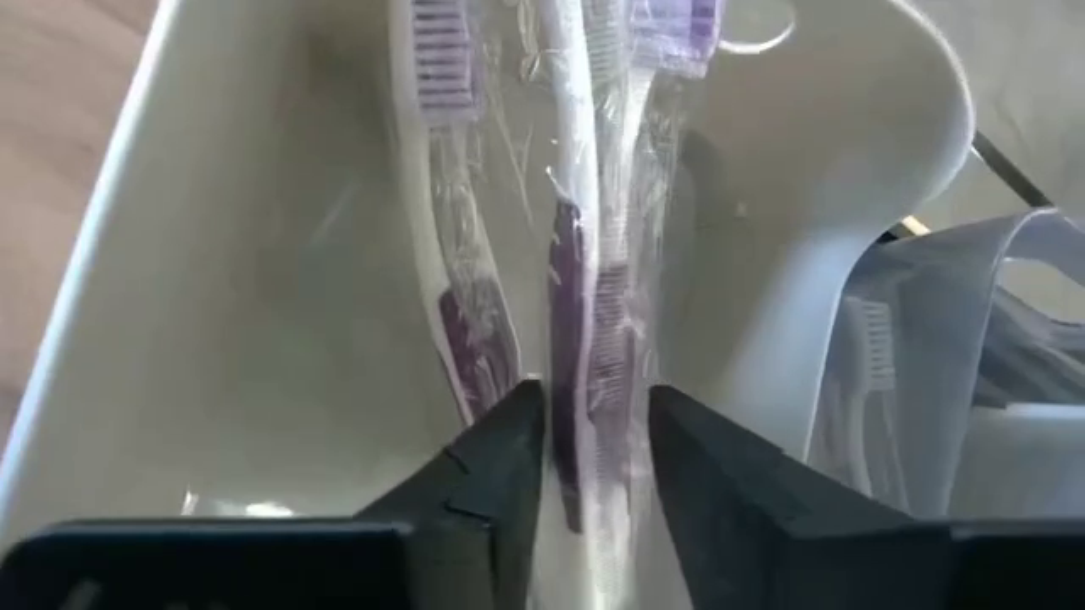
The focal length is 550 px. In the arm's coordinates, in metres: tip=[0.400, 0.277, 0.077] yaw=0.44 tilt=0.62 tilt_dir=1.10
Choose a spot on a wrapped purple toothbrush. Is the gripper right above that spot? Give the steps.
Wrapped purple toothbrush: pixel (573, 314)
Where the gripper would land: (597, 405)
Gap right in the image: about -0.013 m
Gap up in the image: about 0.018 m
Image right, in the arm's axes = (cos(yaw), sin(yaw)) = (cos(0.44), sin(0.44)) = (0.905, 0.426)
Image up, in the arm's axes = (-sin(yaw), cos(yaw)) = (-0.426, 0.905)
Move = gap right * image right + gap up * image up = -0.013 * (0.905, 0.426) + 0.018 * (-0.426, 0.905) = (-0.019, 0.011) m
New position = tip + move = (0.400, 0.277) + (-0.019, 0.011) = (0.381, 0.288) m
Length of the move = sqrt((-0.019)^2 + 0.011^2) = 0.022 m
Lined up (within 0.02 m)? 0.022 >= 0.02, so no
